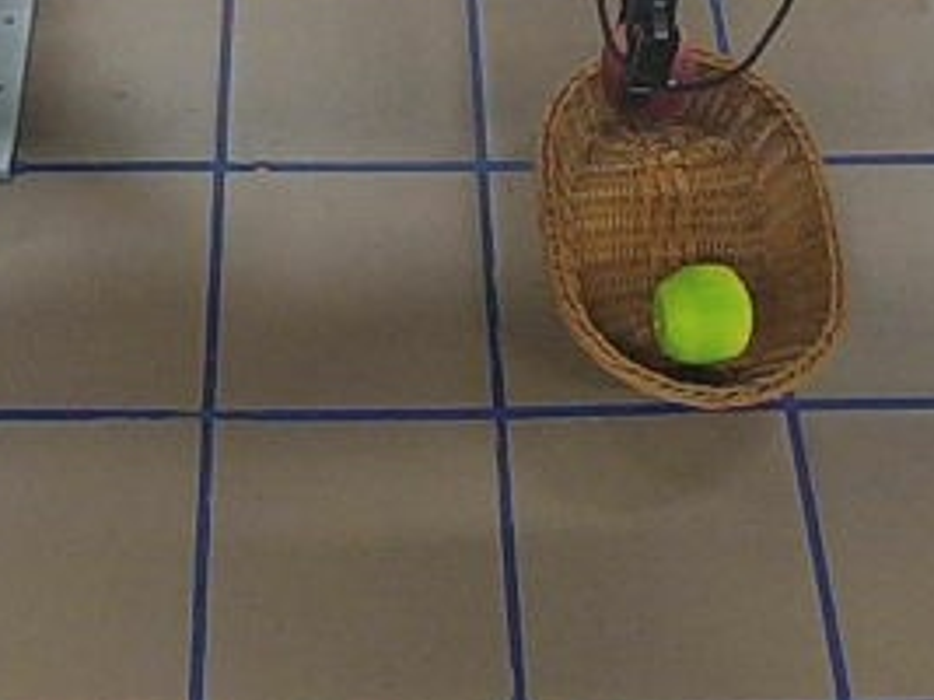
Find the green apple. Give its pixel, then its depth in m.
(704, 313), 1.005 m
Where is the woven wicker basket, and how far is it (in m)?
(694, 250), 1.118 m
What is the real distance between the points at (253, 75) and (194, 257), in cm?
20.4
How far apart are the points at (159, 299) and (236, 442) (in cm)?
14.9
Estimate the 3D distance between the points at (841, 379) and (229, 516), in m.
0.52
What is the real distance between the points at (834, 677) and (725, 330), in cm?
26.6
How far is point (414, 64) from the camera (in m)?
1.24
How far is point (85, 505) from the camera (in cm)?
102.8
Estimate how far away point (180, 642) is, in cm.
97.4
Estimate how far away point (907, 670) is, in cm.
95.9
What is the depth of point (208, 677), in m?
0.96
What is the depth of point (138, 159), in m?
1.19
